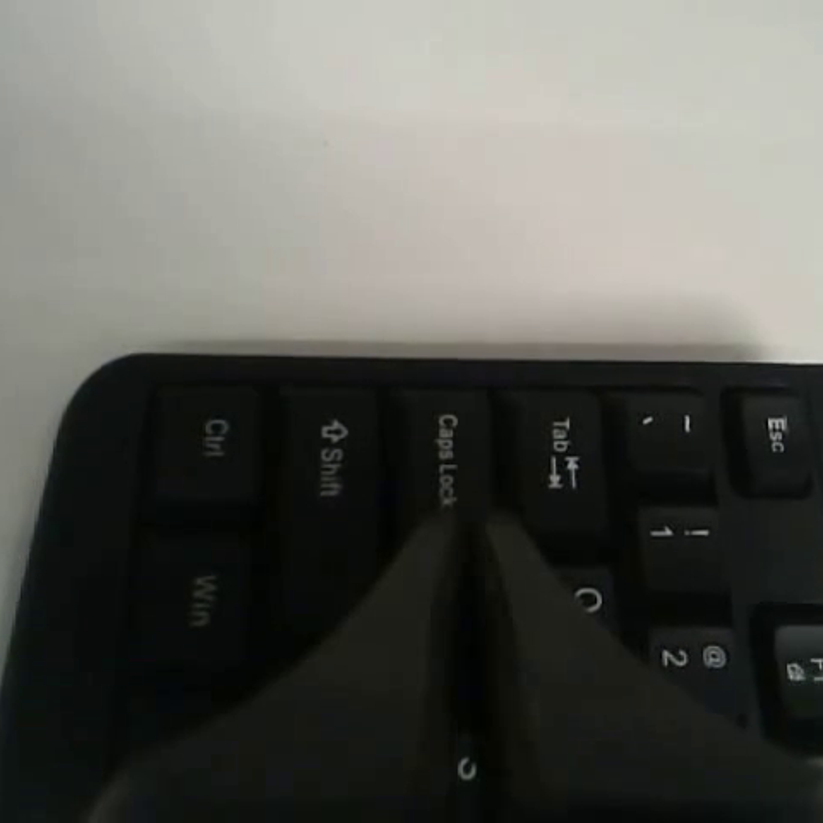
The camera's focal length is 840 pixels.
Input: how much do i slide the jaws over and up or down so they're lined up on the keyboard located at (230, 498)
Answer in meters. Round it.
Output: left: 0.04 meters, up: 0.01 meters
